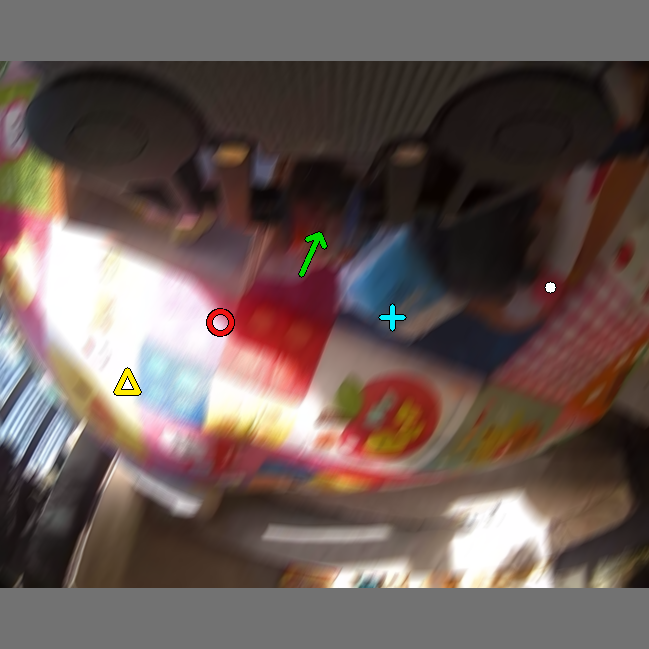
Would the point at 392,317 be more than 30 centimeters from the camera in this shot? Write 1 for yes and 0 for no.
0
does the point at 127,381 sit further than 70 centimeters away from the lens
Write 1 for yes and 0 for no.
0
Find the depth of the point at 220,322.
29.5 centimeters
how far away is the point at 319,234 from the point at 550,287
19.6 centimeters
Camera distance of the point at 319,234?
20.5 centimeters
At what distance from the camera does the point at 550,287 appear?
19.8 centimeters
